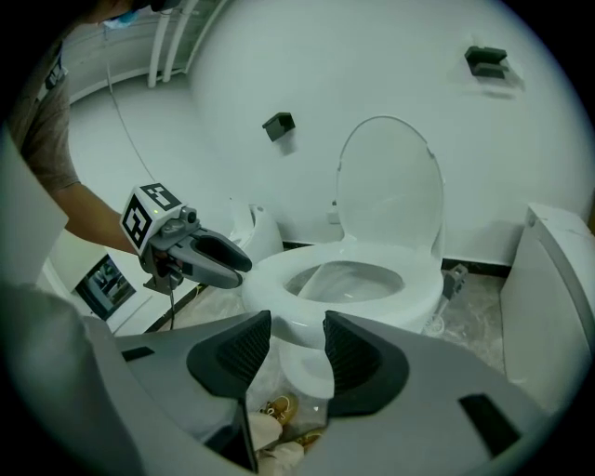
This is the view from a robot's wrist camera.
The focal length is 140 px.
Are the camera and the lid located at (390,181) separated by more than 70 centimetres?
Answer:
Nope.
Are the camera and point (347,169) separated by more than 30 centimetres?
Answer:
Yep.
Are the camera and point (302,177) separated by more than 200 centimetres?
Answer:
Nope.
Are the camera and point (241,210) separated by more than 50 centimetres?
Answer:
Yep.
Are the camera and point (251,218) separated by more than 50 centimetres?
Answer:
Yep.
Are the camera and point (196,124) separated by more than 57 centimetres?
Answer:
Yep.
